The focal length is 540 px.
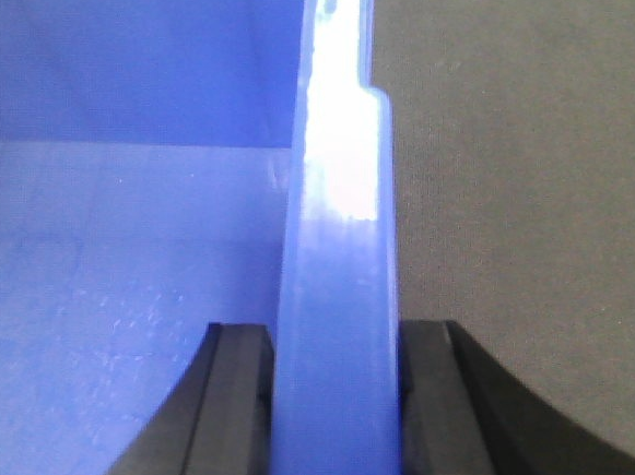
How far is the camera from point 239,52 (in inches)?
9.17

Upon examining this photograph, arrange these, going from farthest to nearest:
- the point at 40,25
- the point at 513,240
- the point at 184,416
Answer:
the point at 513,240, the point at 40,25, the point at 184,416

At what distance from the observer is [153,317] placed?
0.906ft

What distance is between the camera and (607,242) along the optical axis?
0.449 metres

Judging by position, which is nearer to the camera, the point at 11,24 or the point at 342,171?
the point at 342,171

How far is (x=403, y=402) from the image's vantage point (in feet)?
0.319

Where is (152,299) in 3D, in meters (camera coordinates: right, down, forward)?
(-0.084, 0.032, 0.280)

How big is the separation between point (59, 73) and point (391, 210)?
21.8 cm

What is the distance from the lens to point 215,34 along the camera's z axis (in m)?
0.224

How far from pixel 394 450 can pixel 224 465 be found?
0.105 ft

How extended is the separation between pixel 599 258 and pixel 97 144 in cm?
38.4

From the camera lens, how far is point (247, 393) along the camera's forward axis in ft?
0.299

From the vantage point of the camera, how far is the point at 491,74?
547 millimetres

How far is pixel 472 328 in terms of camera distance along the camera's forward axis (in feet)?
1.360

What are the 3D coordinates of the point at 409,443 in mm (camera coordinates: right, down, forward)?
(15, 33, 90)

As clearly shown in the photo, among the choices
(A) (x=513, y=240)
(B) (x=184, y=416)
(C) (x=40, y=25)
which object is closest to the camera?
(B) (x=184, y=416)

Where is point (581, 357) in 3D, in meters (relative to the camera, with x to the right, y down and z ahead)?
(0.191, 0.087, 0.396)

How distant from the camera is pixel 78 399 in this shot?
10.25 inches

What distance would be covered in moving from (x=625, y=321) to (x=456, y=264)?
129mm

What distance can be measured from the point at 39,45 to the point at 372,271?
0.227 metres

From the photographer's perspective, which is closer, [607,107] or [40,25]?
[40,25]

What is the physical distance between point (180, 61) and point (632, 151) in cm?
43.5

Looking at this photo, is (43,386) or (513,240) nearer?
(43,386)
